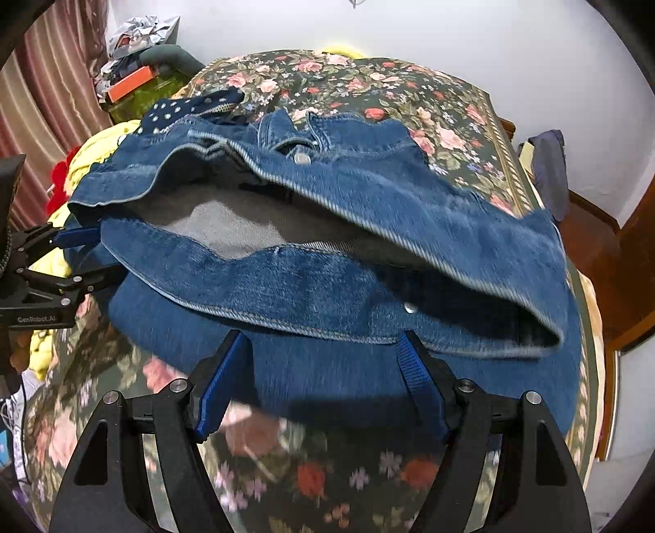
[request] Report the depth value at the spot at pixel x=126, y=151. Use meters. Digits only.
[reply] 0.221
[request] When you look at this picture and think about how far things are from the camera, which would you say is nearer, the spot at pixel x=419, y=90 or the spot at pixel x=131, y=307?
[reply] spot at pixel x=131, y=307
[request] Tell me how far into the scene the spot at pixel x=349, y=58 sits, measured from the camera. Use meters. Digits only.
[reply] 0.450
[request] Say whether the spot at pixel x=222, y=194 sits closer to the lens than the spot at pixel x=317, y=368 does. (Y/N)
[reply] N
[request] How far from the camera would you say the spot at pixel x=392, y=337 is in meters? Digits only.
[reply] 0.120
